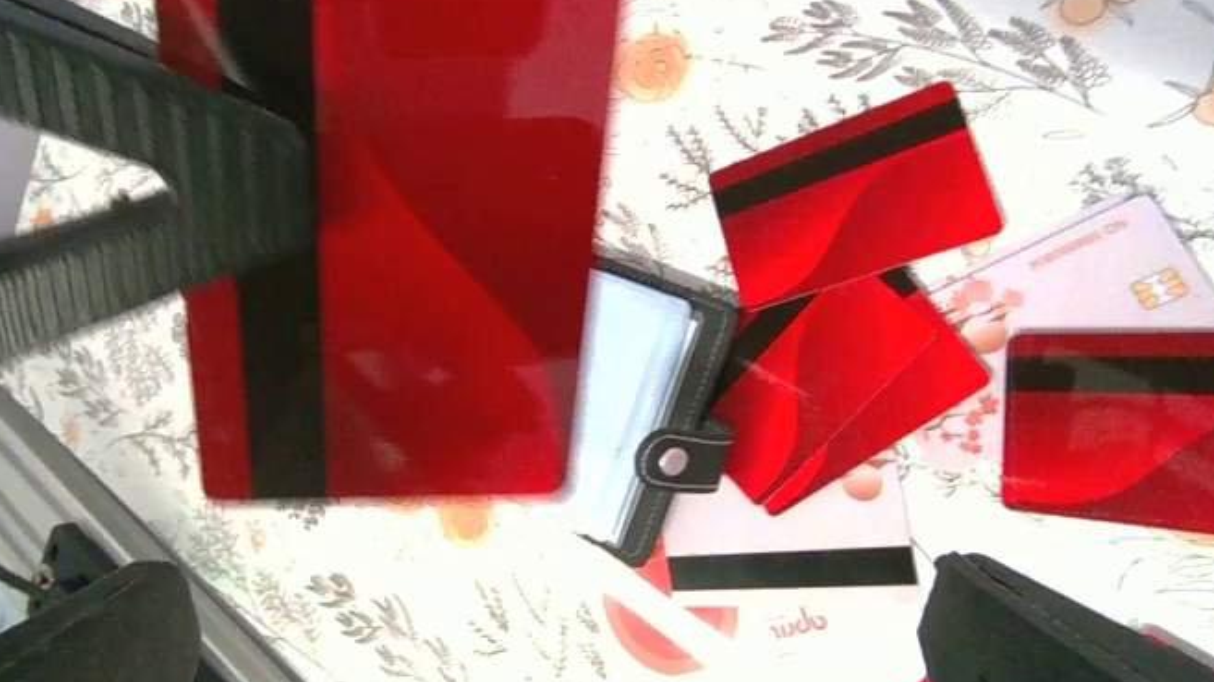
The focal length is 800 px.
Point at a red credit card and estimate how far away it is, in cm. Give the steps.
Position in the image: (1165, 422)
Endpoints: (1165, 333), (1165, 527)
Span in the image = 527 − 333 = 194 px
True span ≈ 5.5 cm
Distance from the camera = focal length × true span ÷ span in the image = 800 × 5.5 ÷ 194 = 22.7 cm
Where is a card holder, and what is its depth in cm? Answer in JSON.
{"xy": [680, 455], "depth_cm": 25.6}
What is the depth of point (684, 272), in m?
0.298
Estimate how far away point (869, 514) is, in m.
0.263
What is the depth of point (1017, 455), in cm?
24.2
